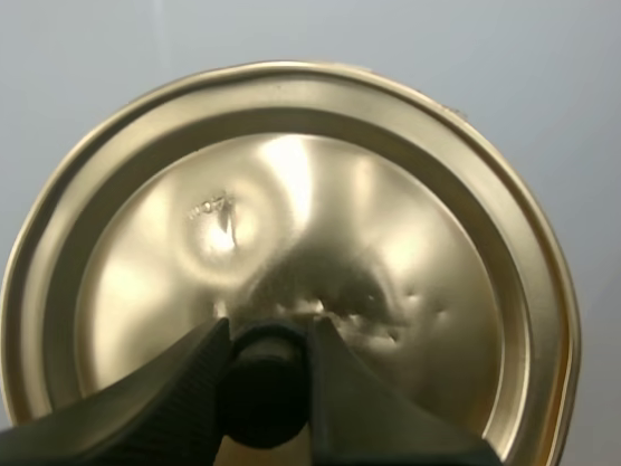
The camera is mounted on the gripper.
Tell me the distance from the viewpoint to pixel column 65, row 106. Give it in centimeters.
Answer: 45.1 centimeters.
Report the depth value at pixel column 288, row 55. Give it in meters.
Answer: 0.433 meters.
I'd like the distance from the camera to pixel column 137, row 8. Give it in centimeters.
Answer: 43.8 centimeters.
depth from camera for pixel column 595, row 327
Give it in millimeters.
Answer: 455 millimeters.
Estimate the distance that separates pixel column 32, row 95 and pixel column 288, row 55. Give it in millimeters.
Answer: 272 millimeters.
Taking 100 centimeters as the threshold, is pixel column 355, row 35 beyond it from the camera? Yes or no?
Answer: No.
